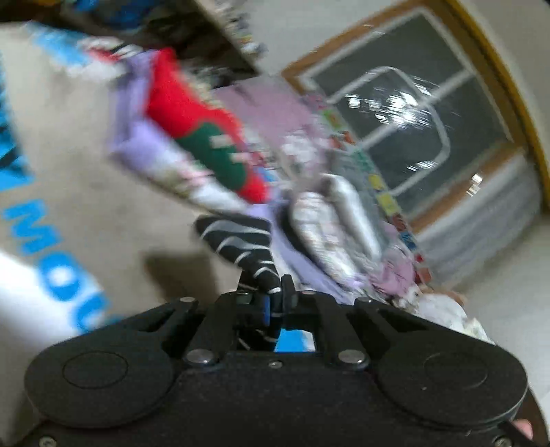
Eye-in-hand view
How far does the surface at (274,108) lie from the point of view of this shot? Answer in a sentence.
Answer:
I'd estimate 1.36 m.
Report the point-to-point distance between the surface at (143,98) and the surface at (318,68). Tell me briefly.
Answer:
roughly 1.69 m
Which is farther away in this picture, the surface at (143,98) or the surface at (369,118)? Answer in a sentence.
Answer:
The surface at (369,118) is the farther one.
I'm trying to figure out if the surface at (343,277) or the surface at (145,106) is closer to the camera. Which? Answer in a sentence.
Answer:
I'd say the surface at (145,106).
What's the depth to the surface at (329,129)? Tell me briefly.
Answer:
1.59 m, roughly.
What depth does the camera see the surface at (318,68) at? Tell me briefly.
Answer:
Estimated at 1.55 m.
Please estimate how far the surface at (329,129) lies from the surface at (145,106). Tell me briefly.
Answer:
Somewhere around 1.55 m.
